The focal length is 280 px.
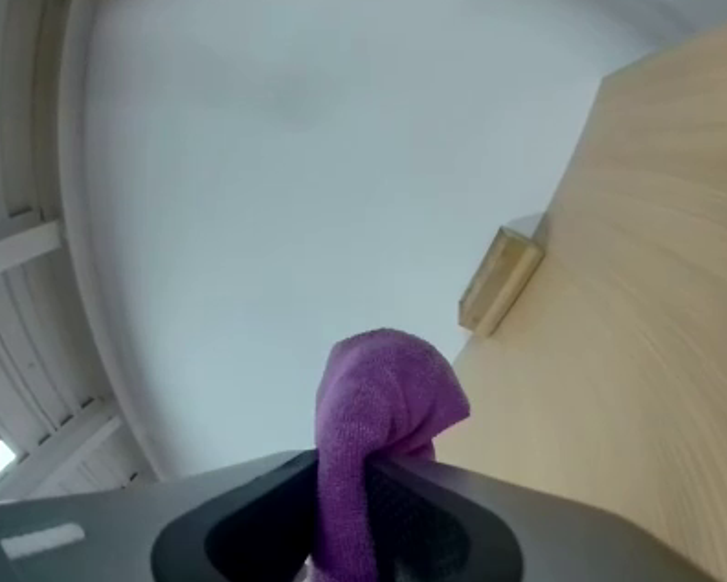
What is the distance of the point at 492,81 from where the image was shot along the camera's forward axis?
49.7 centimetres

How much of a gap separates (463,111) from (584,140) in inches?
10.45

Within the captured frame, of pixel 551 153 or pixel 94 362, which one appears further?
pixel 94 362

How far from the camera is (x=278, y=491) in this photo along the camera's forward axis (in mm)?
67

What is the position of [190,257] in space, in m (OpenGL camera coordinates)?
(-0.591, 0.122, -0.857)

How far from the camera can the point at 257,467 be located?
0.247 feet

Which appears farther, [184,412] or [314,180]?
[184,412]

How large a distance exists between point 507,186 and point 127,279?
4.620ft

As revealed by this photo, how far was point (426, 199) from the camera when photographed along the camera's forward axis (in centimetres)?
63.9

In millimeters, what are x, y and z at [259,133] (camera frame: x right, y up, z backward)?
(-260, 410, -644)

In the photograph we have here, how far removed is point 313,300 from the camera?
826mm

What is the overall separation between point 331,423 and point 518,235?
1.855ft

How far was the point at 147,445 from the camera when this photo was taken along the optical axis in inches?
72.85

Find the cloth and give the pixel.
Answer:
[390, 388]

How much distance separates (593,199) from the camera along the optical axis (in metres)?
0.385

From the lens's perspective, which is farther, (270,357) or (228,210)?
(270,357)

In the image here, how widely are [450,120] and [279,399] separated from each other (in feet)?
3.652

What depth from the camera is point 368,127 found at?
59.6cm
